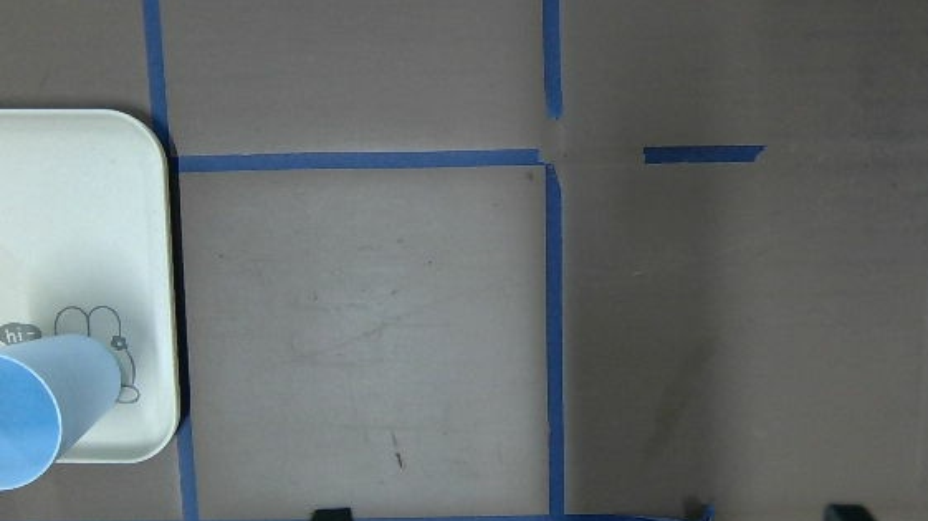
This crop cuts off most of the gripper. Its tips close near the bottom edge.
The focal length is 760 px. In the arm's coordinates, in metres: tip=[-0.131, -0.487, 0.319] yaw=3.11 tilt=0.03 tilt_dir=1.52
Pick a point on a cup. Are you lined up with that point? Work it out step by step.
Cup: at (60, 381)
Where the gripper would land: (553, 261)
Error right in the image ~ -0.274 m
Error up in the image ~ -0.051 m
Image right, in the arm's axes = (cos(yaw), sin(yaw)) = (cos(3.11), sin(3.11)) = (-1.000, 0.032)
Image up, in the arm's axes = (-sin(yaw), cos(yaw)) = (-0.032, -1.000)
Move = error right * image right + error up * image up = -0.274 * (-1.000, 0.032) + (-0.051) * (-0.032, -1.000) = (0.276, 0.042) m
Goal = tip + move = (-0.131, -0.487) + (0.276, 0.042) = (0.145, -0.445) m
Distance to move = sqrt(0.276**2 + 0.042**2) = 0.279 m
Lined up (within 0.02 m)? 0.279 >= 0.02, so no
